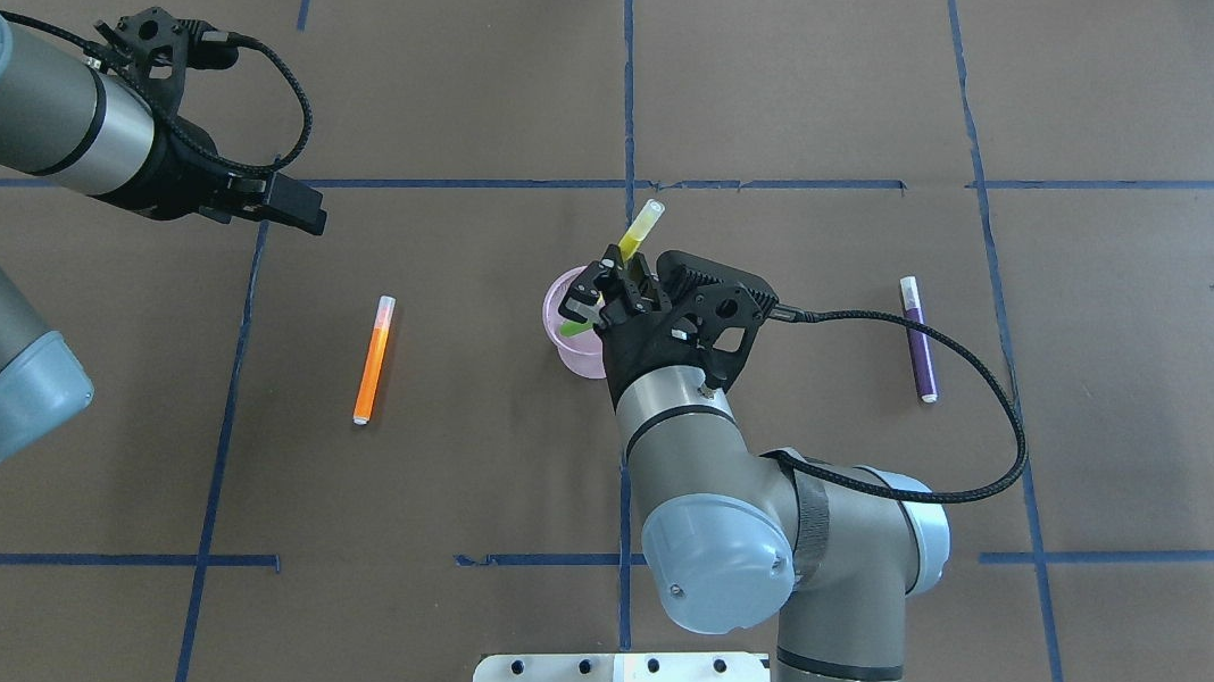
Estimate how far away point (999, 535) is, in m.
0.76
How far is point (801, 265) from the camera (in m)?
0.86
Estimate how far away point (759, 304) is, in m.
0.52
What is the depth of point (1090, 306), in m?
0.85
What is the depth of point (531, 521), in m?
0.77
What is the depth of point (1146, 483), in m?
0.79
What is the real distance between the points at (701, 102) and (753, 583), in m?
0.63
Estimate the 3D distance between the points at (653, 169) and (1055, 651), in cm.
62.0
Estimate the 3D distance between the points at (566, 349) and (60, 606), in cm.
52.1
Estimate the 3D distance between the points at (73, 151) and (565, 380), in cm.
46.9
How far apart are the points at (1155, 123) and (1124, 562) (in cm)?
50.6
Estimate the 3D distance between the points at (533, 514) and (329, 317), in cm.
30.1
